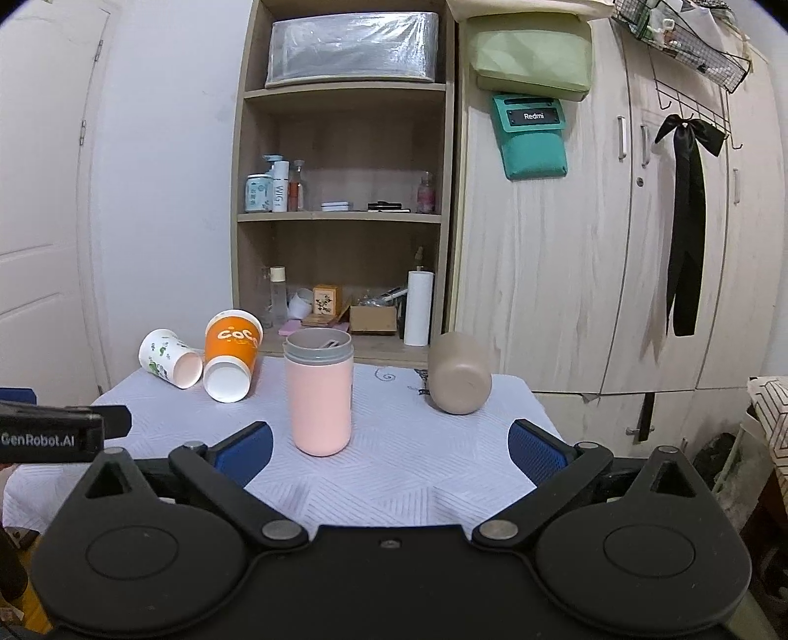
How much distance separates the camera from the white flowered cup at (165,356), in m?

0.419

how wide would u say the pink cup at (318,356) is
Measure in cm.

5.8

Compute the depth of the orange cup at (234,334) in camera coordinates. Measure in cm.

45.4

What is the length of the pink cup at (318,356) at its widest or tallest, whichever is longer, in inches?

4.8

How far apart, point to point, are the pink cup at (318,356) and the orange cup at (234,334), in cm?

21.5

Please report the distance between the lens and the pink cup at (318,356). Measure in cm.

29.9

